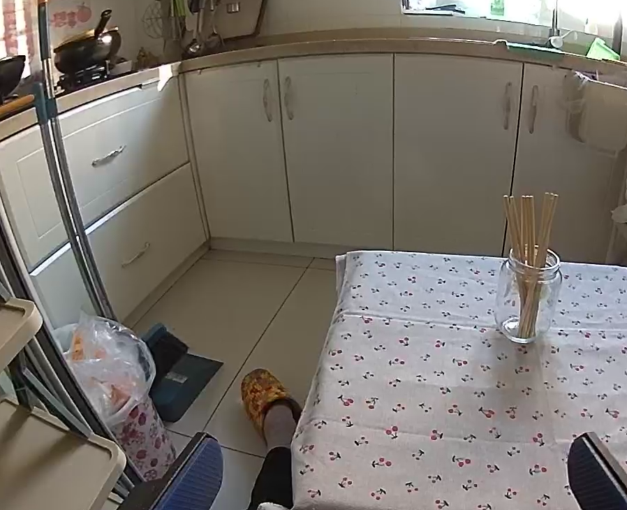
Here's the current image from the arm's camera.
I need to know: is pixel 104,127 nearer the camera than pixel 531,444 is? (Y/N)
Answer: N.
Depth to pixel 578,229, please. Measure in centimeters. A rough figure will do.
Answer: 117 cm.
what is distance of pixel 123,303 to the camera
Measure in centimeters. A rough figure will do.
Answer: 128 cm.
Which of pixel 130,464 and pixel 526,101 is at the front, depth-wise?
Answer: Pixel 130,464.
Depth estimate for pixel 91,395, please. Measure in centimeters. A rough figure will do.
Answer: 69 cm.
